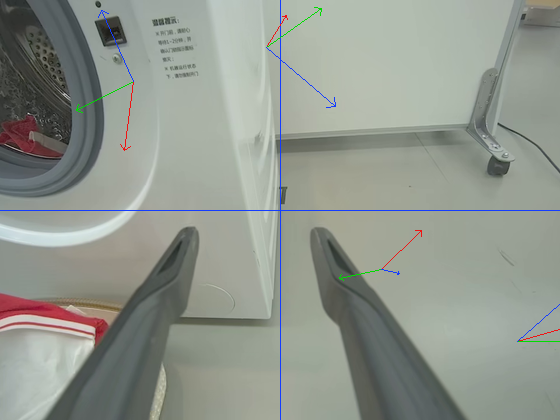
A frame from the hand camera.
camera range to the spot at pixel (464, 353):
17.8 in
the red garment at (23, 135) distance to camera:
14.2 in
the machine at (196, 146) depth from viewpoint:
10.2 in
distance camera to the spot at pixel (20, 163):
13.5 in
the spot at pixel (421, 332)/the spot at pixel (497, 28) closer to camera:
The spot at pixel (421, 332)
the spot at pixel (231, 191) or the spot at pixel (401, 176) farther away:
The spot at pixel (401, 176)
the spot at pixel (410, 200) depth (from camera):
28.7 in
